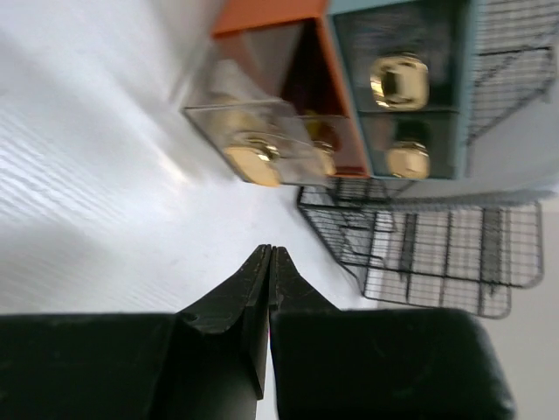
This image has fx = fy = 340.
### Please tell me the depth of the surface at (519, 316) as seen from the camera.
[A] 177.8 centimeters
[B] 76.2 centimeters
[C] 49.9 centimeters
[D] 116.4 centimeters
[B]

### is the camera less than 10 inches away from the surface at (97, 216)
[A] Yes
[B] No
[A]

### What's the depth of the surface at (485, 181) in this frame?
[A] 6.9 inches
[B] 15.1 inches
[B]

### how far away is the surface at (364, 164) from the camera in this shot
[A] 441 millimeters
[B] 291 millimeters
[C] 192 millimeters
[B]

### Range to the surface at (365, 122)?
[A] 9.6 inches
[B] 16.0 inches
[A]

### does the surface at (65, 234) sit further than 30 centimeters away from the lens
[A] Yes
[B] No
[B]

